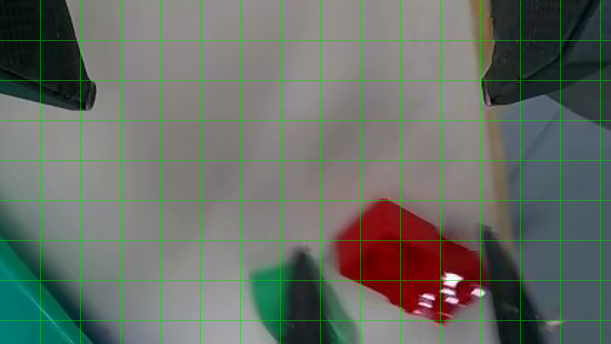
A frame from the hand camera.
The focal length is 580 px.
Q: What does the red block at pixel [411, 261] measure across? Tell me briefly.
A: 35 millimeters
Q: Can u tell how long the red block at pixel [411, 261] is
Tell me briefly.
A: Best guess, 62 millimeters.
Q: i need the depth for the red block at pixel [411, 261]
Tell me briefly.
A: That's 230 millimeters.
